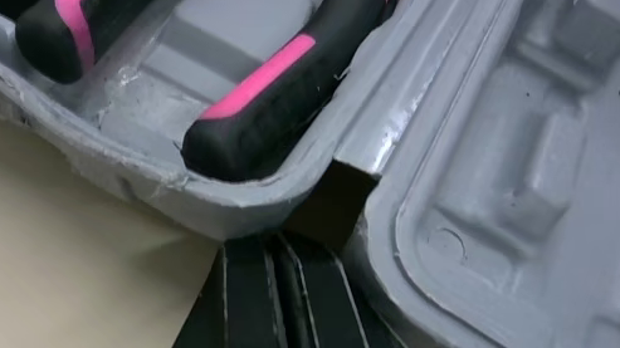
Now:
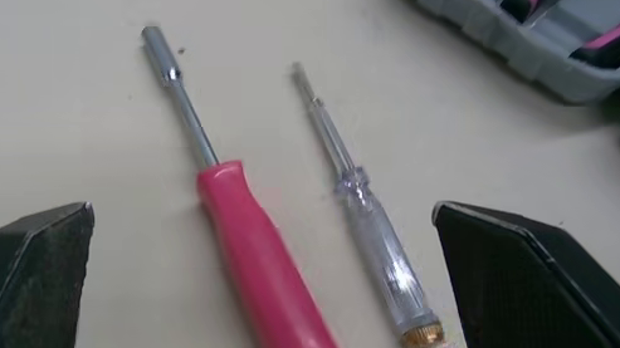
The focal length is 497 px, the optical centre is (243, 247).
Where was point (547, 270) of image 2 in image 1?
on the gripper
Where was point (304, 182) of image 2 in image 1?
out of view
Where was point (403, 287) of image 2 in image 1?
out of view
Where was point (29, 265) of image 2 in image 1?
on the gripper
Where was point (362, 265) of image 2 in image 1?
out of view
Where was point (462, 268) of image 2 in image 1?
on the gripper
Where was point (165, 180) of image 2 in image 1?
out of view
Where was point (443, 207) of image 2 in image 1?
on the gripper
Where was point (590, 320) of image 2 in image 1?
on the gripper
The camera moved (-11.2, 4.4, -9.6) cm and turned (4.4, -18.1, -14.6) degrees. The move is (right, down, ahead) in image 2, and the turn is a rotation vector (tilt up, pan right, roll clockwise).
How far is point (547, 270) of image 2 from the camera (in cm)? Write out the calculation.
Match in image 1: it moves with the camera, so can't triangulate
Estimated depth ~ 6.5 cm
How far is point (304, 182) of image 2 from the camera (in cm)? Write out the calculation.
Match in image 1: out of view, so can't triangulate
Estimated depth ~ 21.5 cm
